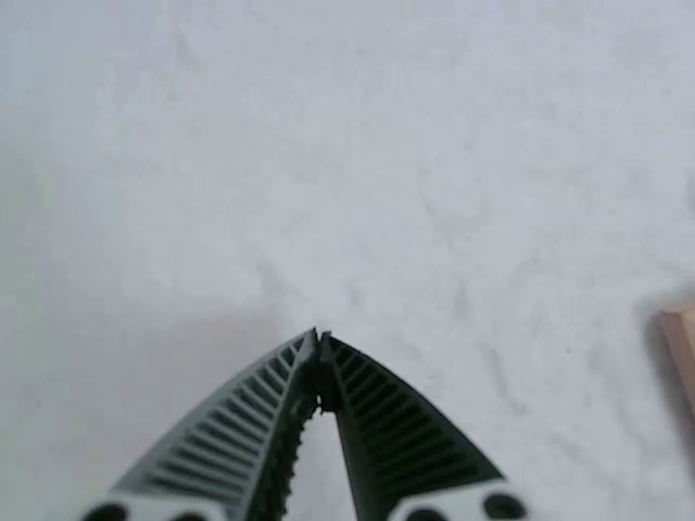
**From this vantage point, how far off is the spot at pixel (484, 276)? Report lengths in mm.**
134mm

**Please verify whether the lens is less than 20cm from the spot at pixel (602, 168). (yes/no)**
Yes

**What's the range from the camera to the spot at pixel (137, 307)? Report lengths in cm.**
13.5cm

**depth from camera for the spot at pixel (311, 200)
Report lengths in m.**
0.135m

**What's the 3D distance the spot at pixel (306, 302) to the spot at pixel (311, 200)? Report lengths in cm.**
2.8cm

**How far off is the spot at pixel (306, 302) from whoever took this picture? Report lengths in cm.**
13.5cm

